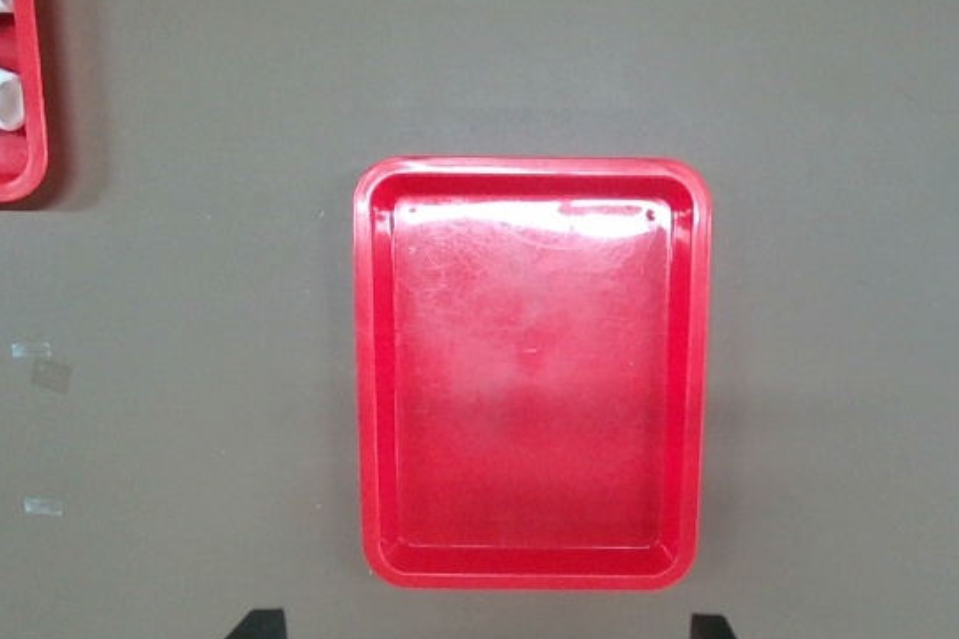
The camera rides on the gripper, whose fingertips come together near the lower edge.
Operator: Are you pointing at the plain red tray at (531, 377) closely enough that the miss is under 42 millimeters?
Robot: yep
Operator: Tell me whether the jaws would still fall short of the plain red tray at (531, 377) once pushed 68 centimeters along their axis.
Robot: nope
